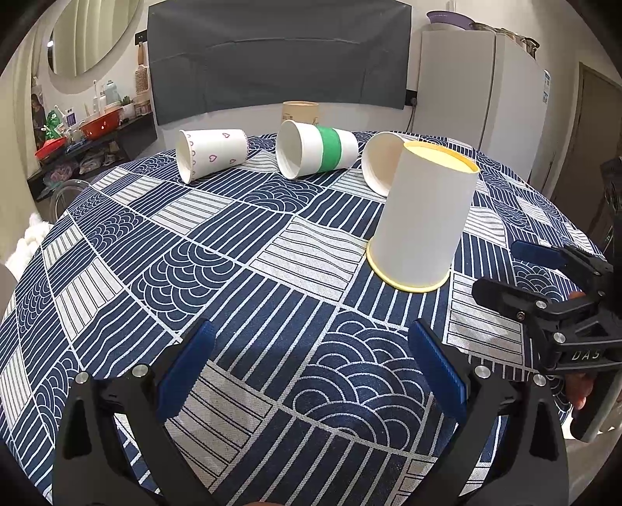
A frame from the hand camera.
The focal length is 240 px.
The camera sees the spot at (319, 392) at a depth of 10.9 centimeters.
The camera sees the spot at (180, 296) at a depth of 15.0 centimeters.
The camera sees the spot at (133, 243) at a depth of 18.9 centimeters.
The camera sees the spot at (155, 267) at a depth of 16.9 centimeters.
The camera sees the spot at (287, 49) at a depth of 69.1 centimeters.
